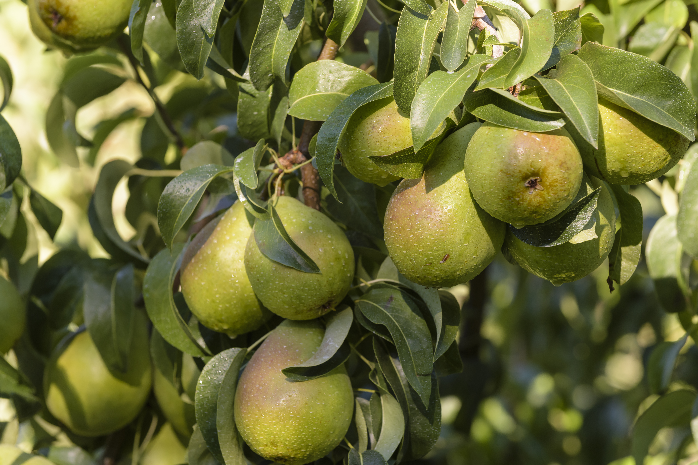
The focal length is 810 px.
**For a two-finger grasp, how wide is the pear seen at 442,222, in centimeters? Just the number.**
7.1

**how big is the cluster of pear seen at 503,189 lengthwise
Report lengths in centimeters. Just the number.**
19.2

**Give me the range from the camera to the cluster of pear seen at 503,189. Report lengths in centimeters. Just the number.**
45.2

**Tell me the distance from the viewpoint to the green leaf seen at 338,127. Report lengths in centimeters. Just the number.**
49.4

